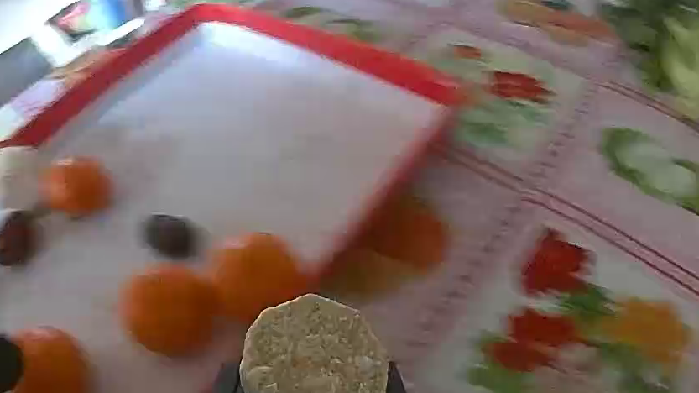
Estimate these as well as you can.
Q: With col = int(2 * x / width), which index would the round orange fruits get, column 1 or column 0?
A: column 0
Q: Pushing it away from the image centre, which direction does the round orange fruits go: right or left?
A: left
